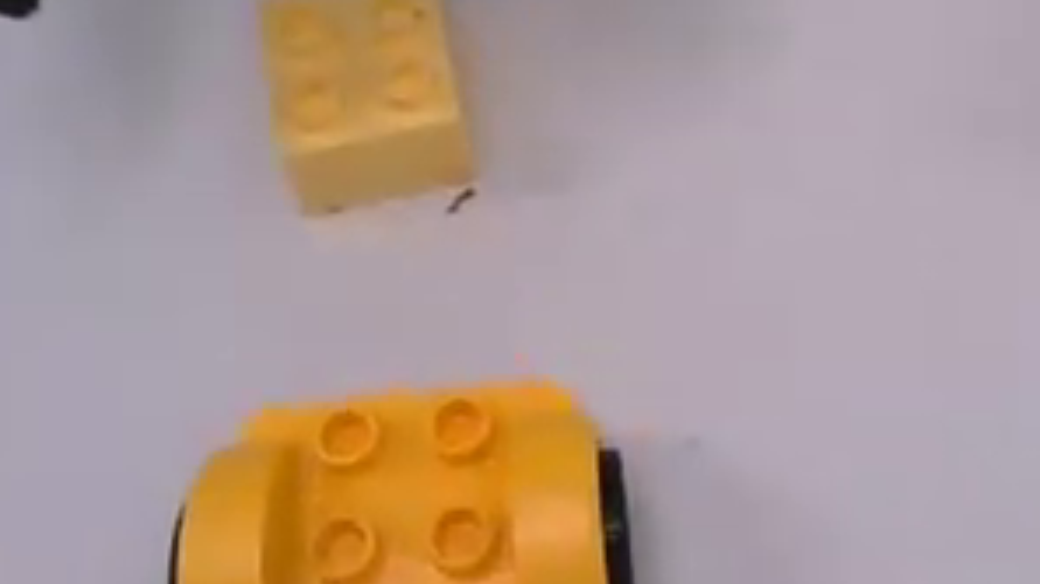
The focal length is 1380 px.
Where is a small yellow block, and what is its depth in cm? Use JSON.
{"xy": [365, 106], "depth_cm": 23.3}
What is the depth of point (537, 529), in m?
0.175
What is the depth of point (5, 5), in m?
0.206
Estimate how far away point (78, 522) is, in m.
0.213
